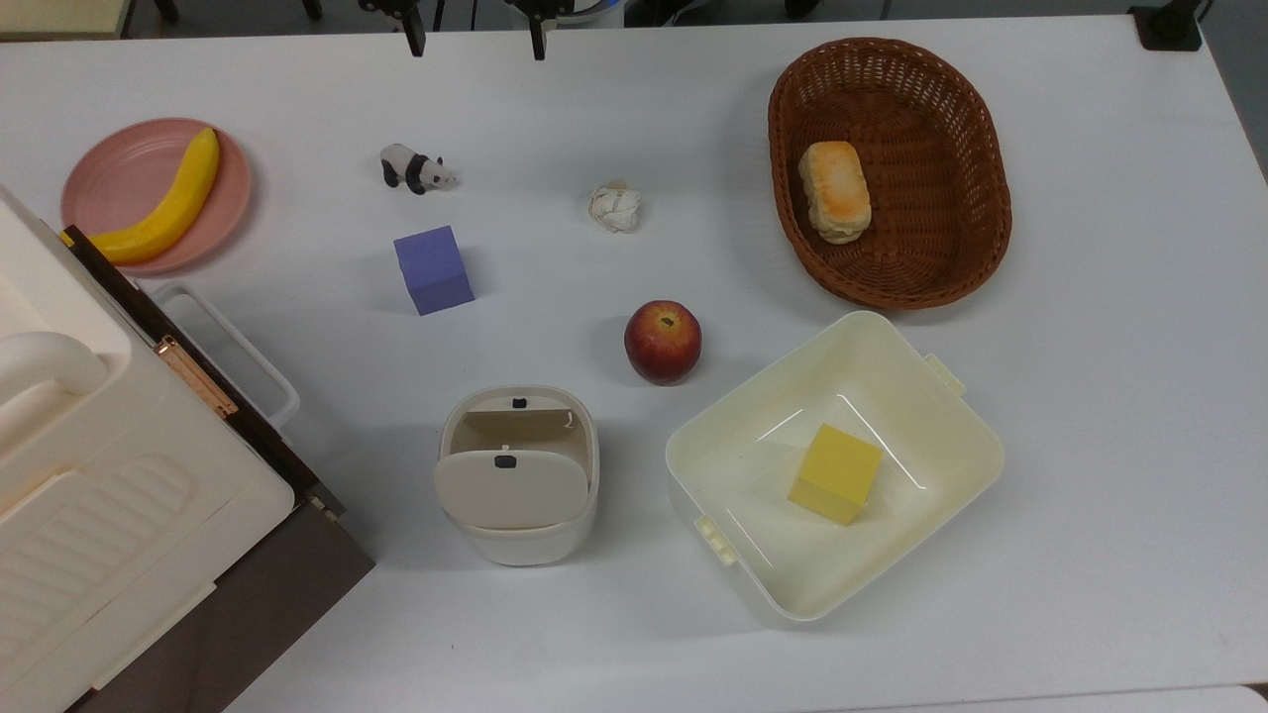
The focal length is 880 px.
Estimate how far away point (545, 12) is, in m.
0.623
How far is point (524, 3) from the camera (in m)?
0.613
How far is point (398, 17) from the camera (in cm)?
63.0
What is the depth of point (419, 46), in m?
0.658
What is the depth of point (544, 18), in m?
0.624
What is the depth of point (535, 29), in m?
0.635
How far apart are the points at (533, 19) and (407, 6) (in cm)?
8.8
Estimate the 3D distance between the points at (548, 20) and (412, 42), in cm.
10.5
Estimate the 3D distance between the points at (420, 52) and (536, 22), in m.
0.098
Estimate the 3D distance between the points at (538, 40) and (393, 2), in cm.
10.4
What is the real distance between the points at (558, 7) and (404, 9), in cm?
11.0
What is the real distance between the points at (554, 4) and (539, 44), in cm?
4.0
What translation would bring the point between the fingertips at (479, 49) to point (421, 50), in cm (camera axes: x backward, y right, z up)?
0.3, -4.4, -0.3
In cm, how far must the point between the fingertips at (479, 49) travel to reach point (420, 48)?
4.4
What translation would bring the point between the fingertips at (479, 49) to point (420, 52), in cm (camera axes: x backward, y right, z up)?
0.7, -4.3, -0.5
